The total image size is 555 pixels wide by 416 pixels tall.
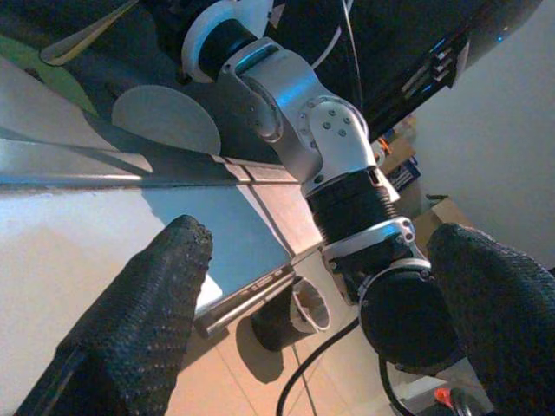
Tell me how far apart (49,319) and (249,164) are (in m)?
0.217

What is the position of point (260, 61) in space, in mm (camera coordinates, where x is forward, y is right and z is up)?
(257, -15, 110)

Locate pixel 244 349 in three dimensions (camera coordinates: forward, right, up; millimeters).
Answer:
(1070, -111, -427)

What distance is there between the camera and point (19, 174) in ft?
0.415

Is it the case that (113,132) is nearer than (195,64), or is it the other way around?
(113,132)

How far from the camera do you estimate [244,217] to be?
0.255 m

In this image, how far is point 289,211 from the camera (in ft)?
1.096

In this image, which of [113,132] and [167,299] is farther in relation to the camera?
[113,132]

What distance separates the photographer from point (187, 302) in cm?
8.3

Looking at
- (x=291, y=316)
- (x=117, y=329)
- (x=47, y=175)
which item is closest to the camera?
(x=117, y=329)

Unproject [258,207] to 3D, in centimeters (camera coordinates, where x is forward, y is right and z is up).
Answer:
(28.2, -1.8, 0.2)

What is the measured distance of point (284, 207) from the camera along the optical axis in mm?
333

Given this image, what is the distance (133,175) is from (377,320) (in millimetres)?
163

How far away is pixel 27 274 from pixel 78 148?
67 millimetres

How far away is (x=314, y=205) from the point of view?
26.5 cm

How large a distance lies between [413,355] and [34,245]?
19.8cm

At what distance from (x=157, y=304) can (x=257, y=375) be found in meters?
1.100

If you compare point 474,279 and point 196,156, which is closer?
point 474,279

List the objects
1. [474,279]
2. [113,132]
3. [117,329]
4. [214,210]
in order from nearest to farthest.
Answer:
[117,329] → [474,279] → [113,132] → [214,210]

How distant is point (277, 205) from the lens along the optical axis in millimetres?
320

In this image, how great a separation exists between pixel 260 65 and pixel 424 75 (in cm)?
39.9

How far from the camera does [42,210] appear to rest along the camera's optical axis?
0.131m

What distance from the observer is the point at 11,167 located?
0.125 m
